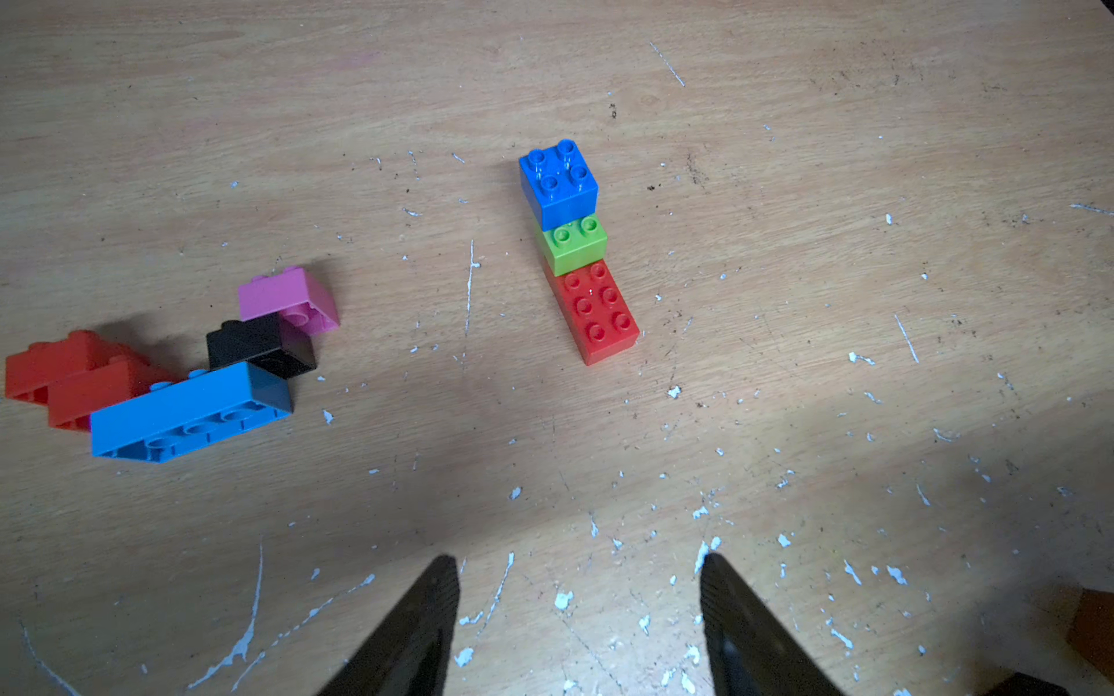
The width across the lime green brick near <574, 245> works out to 2.4 cm.
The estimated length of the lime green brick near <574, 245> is 3.5 cm.
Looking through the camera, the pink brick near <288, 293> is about 19.3 cm away.
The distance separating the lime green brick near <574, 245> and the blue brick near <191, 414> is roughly 19.1 cm.
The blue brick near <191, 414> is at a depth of 17.2 cm.
